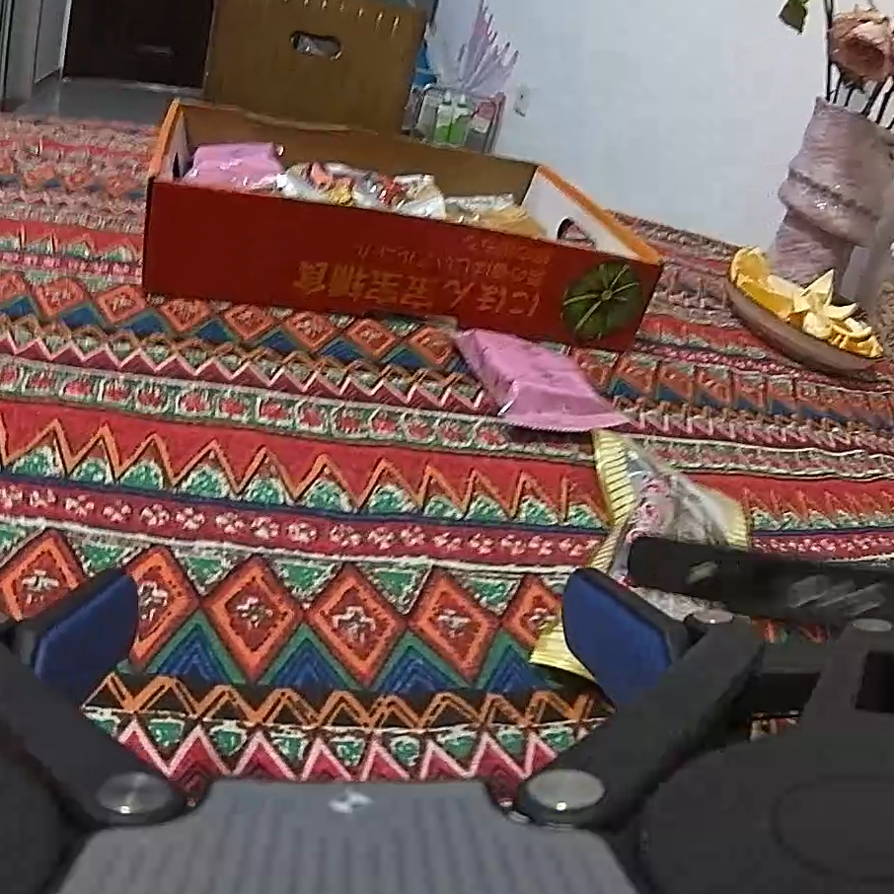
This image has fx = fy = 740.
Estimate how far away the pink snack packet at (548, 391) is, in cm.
40.3
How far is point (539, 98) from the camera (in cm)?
183.2
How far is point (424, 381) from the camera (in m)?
0.390
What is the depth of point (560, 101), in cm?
172.4
